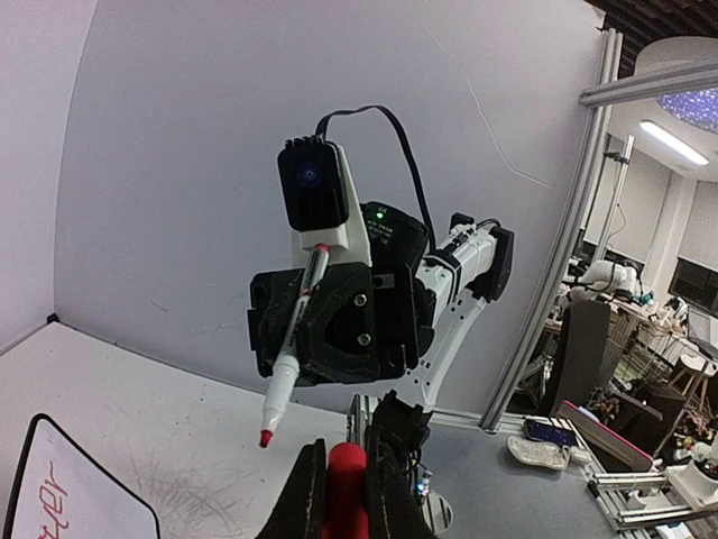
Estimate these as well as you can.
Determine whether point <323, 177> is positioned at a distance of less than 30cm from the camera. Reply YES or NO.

YES

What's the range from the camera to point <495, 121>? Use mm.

615mm

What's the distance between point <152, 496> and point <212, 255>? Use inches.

17.5in

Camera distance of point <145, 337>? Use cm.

74.4cm

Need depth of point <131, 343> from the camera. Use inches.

29.5in

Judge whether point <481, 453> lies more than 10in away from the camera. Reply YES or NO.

YES

